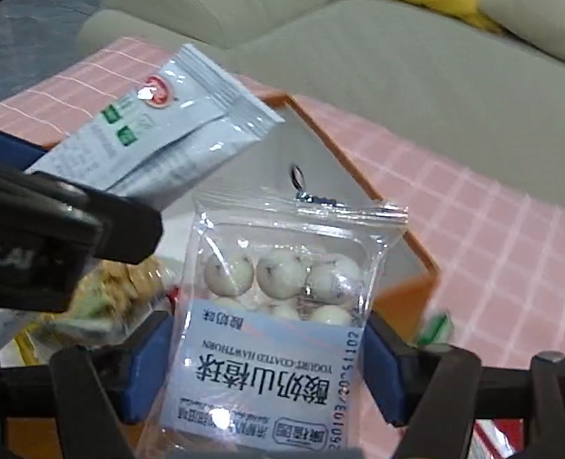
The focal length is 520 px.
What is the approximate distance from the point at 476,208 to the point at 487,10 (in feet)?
1.550

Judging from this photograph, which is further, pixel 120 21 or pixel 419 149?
pixel 120 21

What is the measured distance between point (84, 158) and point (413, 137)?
0.498 meters

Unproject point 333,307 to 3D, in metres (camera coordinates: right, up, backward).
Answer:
(0.014, -0.021, -0.138)

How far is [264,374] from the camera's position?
0.130 metres

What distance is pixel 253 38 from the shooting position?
0.800 metres

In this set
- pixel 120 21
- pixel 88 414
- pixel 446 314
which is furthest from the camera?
pixel 120 21

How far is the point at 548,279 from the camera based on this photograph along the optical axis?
452 millimetres

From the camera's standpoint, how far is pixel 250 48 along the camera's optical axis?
2.495 feet

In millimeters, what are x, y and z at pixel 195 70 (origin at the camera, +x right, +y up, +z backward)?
(-31, 57, -179)

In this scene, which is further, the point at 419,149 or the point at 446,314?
the point at 419,149

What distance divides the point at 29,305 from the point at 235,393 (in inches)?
2.39

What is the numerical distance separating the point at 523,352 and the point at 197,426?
35.0 cm

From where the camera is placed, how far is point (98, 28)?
2.689ft

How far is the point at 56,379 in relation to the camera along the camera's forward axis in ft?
0.266

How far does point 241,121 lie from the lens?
0.161 meters

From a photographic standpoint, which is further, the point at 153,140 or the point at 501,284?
the point at 501,284

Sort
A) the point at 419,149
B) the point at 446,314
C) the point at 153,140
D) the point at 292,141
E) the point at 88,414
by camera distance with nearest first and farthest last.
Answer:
the point at 88,414 → the point at 153,140 → the point at 446,314 → the point at 292,141 → the point at 419,149

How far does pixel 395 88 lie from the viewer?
67.3 centimetres

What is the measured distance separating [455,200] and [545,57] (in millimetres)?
434

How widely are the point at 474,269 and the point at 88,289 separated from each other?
330mm

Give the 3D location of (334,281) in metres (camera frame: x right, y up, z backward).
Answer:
(0.014, -0.014, -0.140)

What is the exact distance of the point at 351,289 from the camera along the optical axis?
0.141 metres
